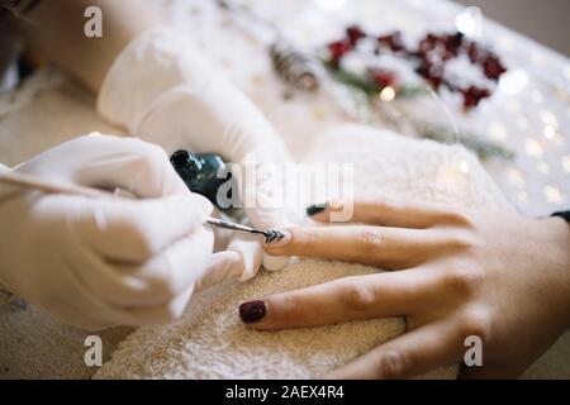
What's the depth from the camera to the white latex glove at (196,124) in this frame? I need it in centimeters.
35.1
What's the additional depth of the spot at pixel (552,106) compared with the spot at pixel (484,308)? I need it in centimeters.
14.5
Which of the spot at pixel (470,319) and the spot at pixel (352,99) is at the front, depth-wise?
spot at pixel (470,319)
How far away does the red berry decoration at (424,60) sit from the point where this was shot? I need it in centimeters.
45.7
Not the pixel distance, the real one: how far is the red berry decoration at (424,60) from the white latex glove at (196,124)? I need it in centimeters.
19.3
